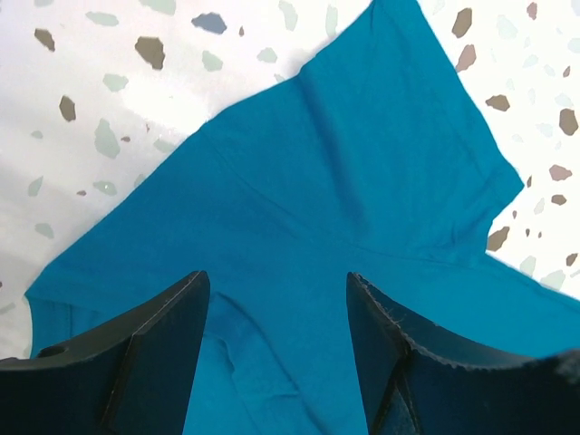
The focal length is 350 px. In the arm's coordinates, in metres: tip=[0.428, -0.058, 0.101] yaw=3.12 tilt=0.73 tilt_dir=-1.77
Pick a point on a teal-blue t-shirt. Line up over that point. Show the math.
Teal-blue t-shirt: pixel (363, 167)
Spot straight below the gripper: (260, 240)
Error right in the image ≈ 0.069 m
Error up in the image ≈ 0.049 m
Image right, in the arm's axes = (cos(yaw), sin(yaw)) = (cos(3.12), sin(3.12)) = (-1.000, 0.022)
Image up, in the arm's axes = (-sin(yaw), cos(yaw)) = (-0.022, -1.000)
Move = error right × image right + error up × image up = 0.069 × (-1.000, 0.022) + 0.049 × (-0.022, -1.000) = (-0.070, -0.047) m
New position = tip + move = (0.428, -0.058) + (-0.070, -0.047) = (0.358, -0.105) m
Distance to move = √((-0.070)² + (-0.047)²) = 0.084 m
Lined up already (within 0.02 m)? 0.084 ≥ 0.02, so no
